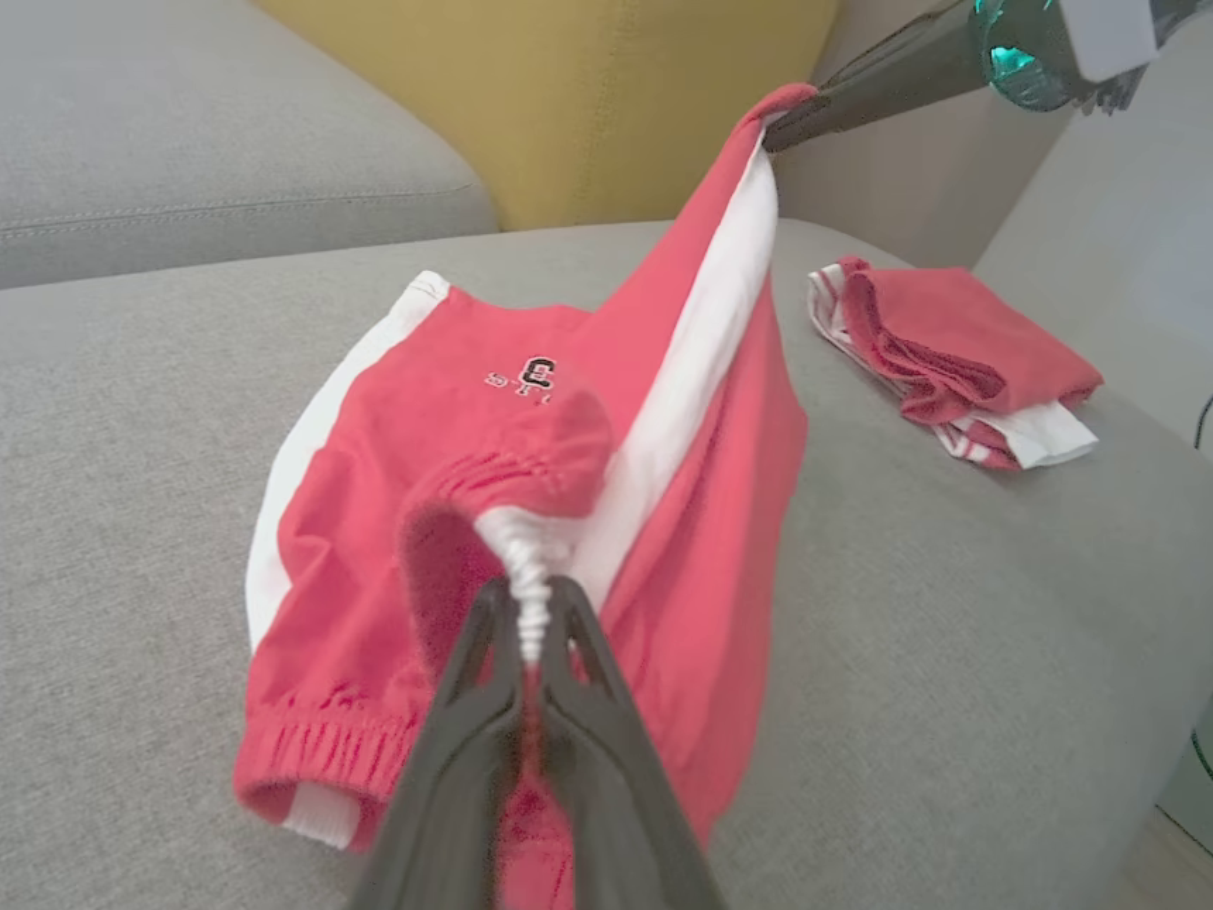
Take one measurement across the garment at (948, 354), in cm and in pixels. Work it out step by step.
Actual span ≈ 19.3 cm
Edge pixels: (830, 265), (1080, 454)
Span in the image = √((1080 - 830)² + (454 - 265)²) = 313 px
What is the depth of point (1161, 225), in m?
0.741
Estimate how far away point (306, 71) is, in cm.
71.0
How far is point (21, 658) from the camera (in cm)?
19.4
